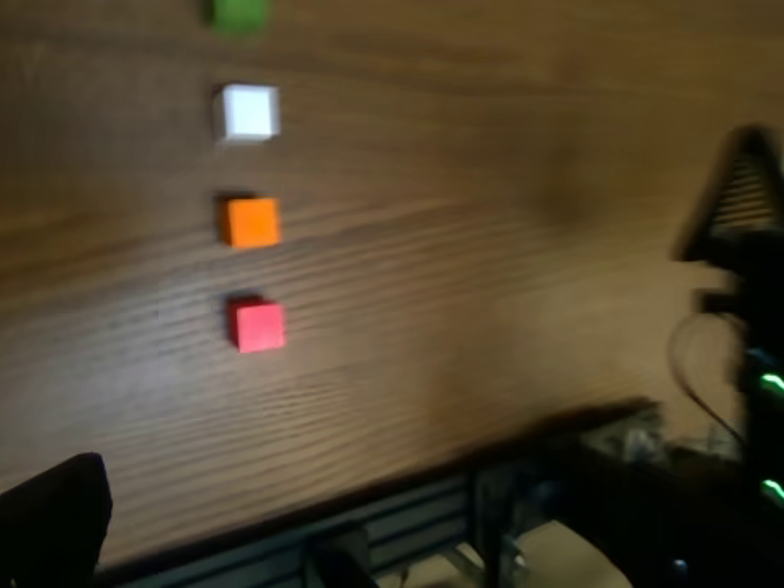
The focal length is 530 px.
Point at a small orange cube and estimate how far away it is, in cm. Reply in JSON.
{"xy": [253, 214], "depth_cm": 30.9}
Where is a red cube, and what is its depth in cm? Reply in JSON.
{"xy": [257, 316], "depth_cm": 31.6}
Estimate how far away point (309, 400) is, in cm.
36.4
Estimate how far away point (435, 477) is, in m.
0.424
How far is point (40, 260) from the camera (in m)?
0.277
